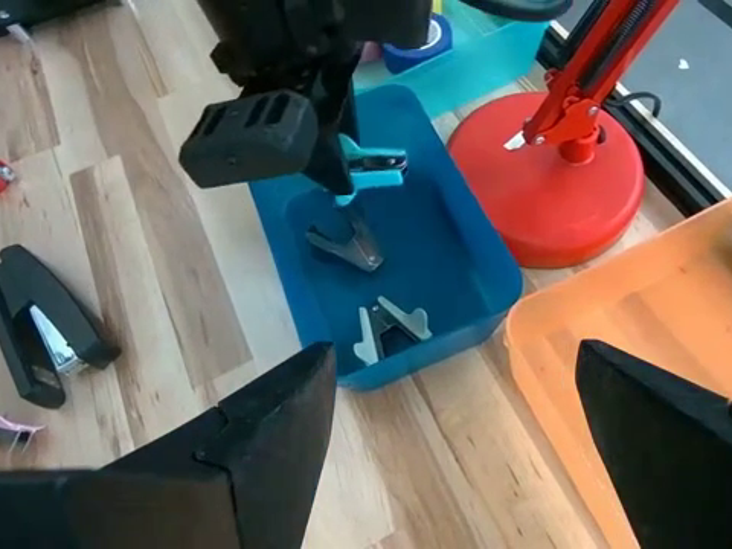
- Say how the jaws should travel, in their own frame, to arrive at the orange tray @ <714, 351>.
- 6.9 in right / 3.9 in down / 7.1 in forward
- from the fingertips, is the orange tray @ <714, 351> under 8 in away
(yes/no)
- no
